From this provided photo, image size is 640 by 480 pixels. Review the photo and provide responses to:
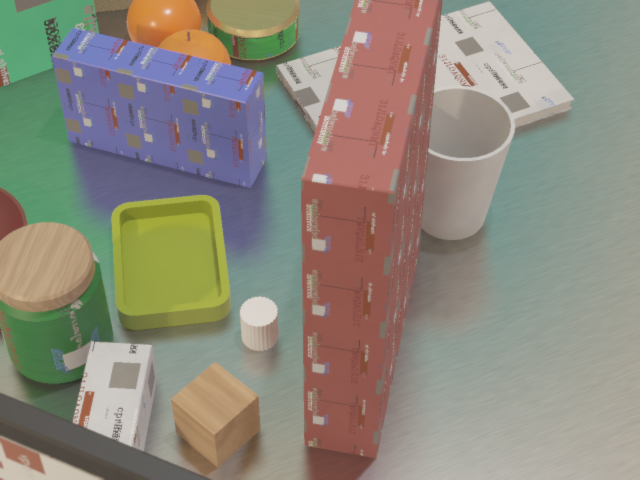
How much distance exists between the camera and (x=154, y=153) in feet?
3.472

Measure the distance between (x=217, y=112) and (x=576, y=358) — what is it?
0.333 m

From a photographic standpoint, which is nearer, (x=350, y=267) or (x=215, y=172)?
(x=350, y=267)

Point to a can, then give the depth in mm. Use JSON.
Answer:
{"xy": [254, 26], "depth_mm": 1132}

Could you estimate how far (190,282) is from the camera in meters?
0.981

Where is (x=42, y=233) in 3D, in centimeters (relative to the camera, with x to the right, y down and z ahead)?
(-19.3, -0.5, 88.5)

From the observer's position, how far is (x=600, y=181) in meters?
1.056

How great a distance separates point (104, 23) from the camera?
1.189 meters

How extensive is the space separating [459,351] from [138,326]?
0.788ft

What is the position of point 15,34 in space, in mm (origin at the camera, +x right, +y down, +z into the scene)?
(-264, -178, 1100)

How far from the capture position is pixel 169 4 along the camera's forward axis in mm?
1114

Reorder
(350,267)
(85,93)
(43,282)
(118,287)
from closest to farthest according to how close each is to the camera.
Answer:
(350,267)
(43,282)
(118,287)
(85,93)

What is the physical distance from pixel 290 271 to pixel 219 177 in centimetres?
11.5

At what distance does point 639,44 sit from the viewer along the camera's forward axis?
3.841 feet

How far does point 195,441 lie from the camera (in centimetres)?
87.8

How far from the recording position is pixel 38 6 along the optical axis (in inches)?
43.03

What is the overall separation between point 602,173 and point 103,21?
0.481 meters

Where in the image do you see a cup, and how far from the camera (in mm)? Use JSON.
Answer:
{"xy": [464, 180], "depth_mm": 948}

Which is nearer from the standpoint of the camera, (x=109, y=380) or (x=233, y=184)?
(x=109, y=380)
